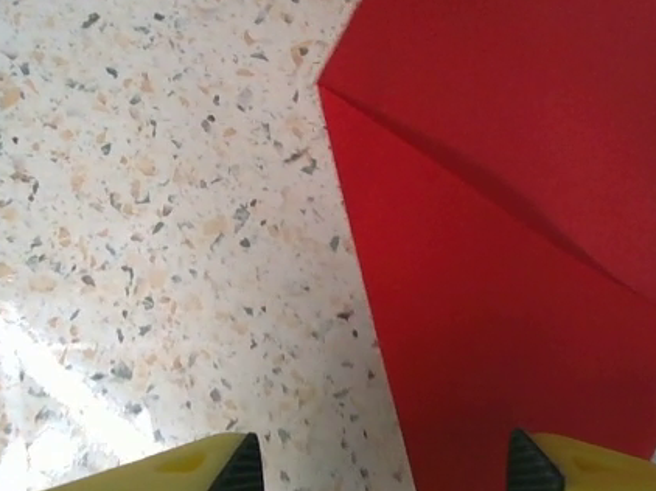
To line the gripper up with the layered red paper at x=566, y=72 in its own frame, it must move 4.6cm up.
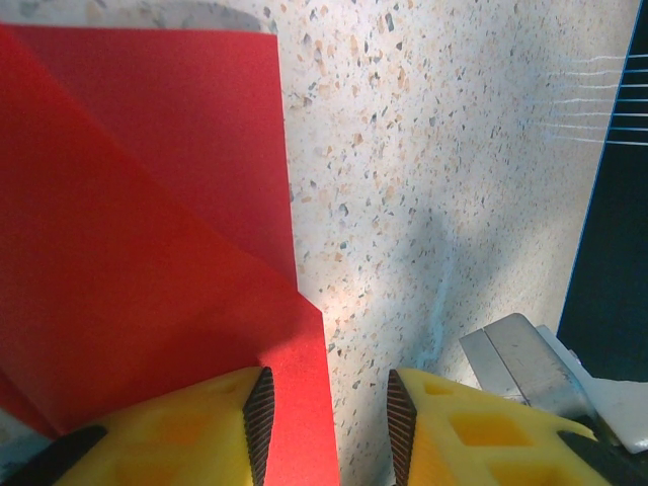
To line the gripper up with the layered red paper at x=147, y=265 in its own frame, it must move 3.8cm up.
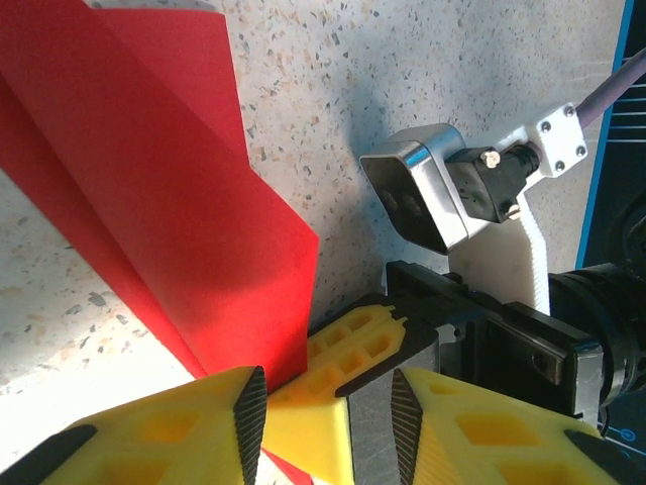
To line the gripper up with the red paper at x=122, y=135 in its own frame, it must move 5.1cm up.
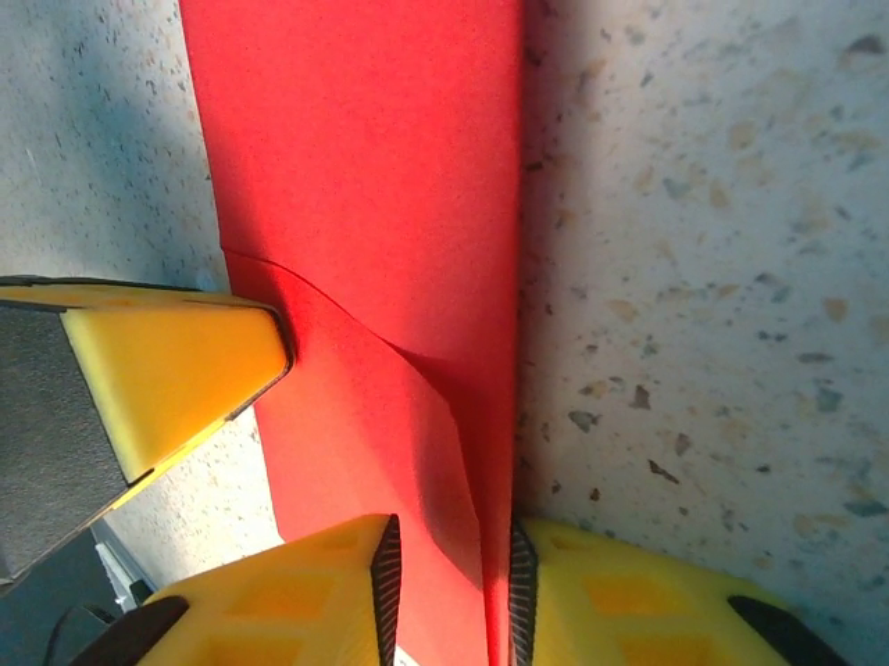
To line the gripper up with the red sheet at x=359, y=121 in its own frame, it must move 6.5cm up.
